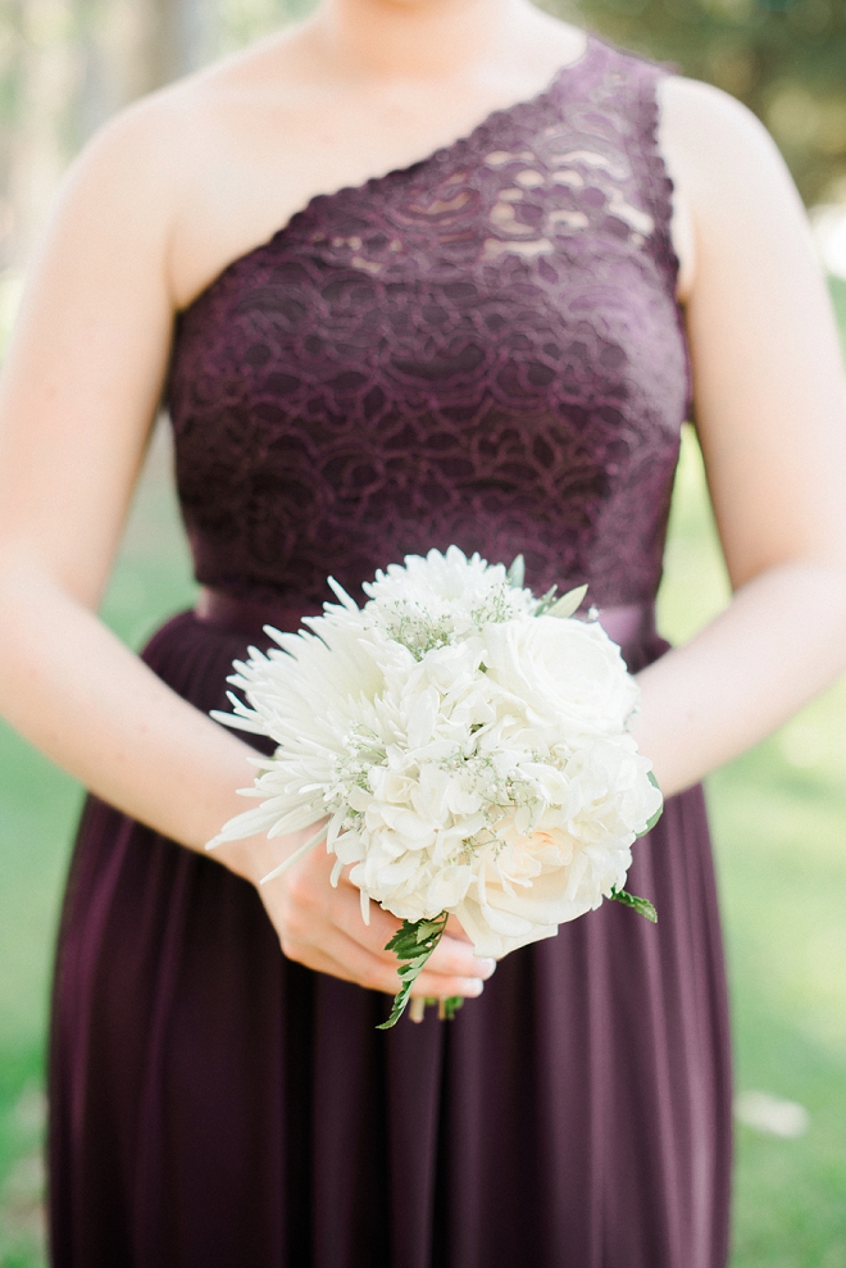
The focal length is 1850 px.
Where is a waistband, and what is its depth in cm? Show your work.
Position in the image: (291, 617)
Opposite edges: (195, 609), (653, 625)
Size in the image = sqrt((653 - 195)**2 + (625 - 609)**2) = 458 px
Actual size ~ 31.9 cm
Distance = focal length * actual size / size in the image = 1850 * 31.9 / 458 = 128.9 cm
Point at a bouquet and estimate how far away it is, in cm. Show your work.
Position in the image: (450, 754)
Opposite edges: (265, 627), (654, 916)
Size in the image = sqrt((654 - 265)**2 + (916 - 627)**2) = 485 px
Actual size ~ 25.3 cm
Distance = focal length * actual size / size in the image = 1850 * 25.3 / 485 = 96.5 cm
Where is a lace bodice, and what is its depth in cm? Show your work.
Position in the image: (449, 360)
Opposite edges: (195, 560), (668, 191)
Size in the image = sqrt((668 - 195)**2 + (560 - 191)**2) = 600 px
Actual size ~ 39.5 cm
Distance = focal length * actual size / size in the image = 1850 * 39.5 / 600 = 121.8 cm
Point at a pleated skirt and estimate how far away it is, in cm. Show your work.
Position in the image: (356, 1105)
Opposite edges: (54, 1034), (726, 1110)
Size in the image = sqrt((726 - 54)**2 + (1110 - 1034)**2) = 676 px
Actual size ~ 45.8 cm
Distance = focal length * actual size / size in the image = 1850 * 45.8 / 676 = 125.3 cm
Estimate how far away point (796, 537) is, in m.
1.22
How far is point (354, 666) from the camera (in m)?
1.00
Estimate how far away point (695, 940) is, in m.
1.32
